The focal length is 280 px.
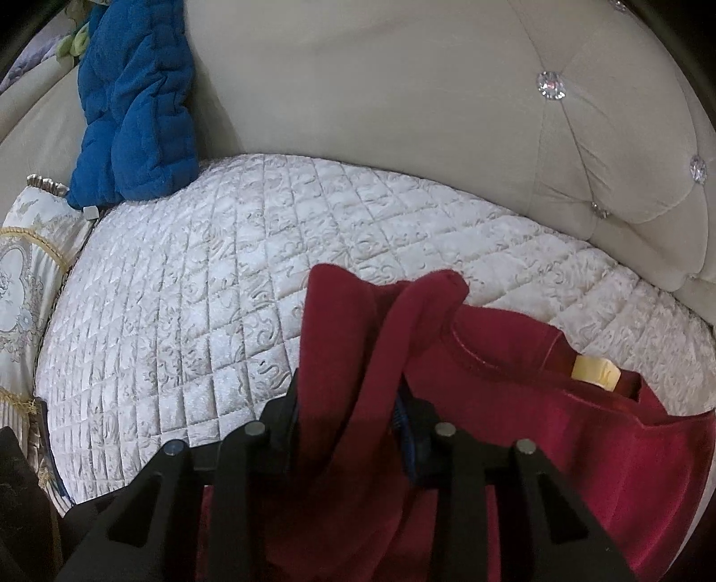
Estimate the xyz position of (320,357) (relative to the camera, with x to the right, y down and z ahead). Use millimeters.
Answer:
(-10, 20, 101)

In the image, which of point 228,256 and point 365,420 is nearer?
point 365,420

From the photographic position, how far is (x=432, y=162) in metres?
0.227

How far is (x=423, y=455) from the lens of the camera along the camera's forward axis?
0.229 feet

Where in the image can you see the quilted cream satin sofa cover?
(188, 323)

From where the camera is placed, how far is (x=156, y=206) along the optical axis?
32.2 cm

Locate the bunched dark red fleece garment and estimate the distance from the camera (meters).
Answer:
[560,430], 0.118 meters

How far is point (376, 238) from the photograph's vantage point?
21.1cm

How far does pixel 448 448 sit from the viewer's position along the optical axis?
0.070m

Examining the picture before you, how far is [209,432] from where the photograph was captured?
16.0 centimetres

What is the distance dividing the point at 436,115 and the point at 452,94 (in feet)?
0.088

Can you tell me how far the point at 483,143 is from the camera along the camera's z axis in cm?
18.1

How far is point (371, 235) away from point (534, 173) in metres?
0.156

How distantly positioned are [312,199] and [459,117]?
16.0cm

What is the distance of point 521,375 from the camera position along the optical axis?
0.432ft

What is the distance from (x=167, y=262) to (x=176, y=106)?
23.7 centimetres

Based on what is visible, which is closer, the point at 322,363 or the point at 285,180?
the point at 322,363

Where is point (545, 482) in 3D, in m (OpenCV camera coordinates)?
(0.058, 0.051, 0.050)

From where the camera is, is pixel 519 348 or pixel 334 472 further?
pixel 519 348
